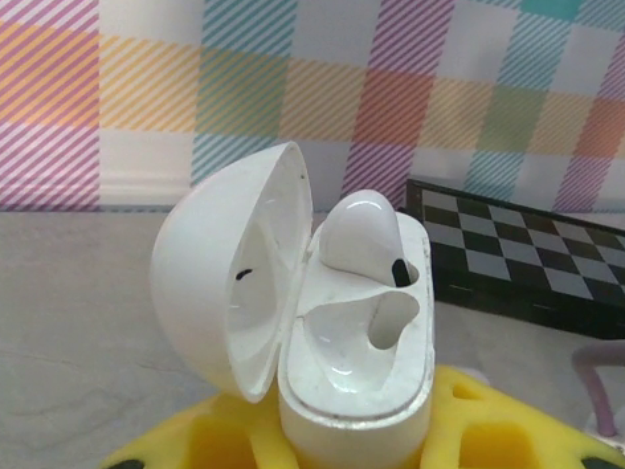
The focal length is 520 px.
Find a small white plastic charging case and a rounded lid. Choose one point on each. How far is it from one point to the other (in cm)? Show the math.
Small white plastic charging case: at (250, 308), depth ≈ 6.8 cm
Rounded lid: at (233, 241), depth ≈ 6.1 cm
Gap in the image plane ≈ 0.9 cm
Depth gap = 6.8 − 6.1 = 0.7 cm
Distance = √(gap in the image plane² + depth gap²) = √(0.9² + 0.7²) = 1.1 cm
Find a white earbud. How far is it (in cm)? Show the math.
Pixel: (359, 235)
Opposite edges: (348, 194), (367, 276)
Size in pixels = √((367 − 348)² + (276 − 194)²) = 84 px
Physical size ≈ 1.3 cm
Depth = focal length × physical size ÷ size in pixels = 520 × 1.3 ÷ 84 = 8.0 cm
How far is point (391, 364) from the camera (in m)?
0.067
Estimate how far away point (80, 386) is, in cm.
32.7
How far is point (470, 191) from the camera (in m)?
0.710
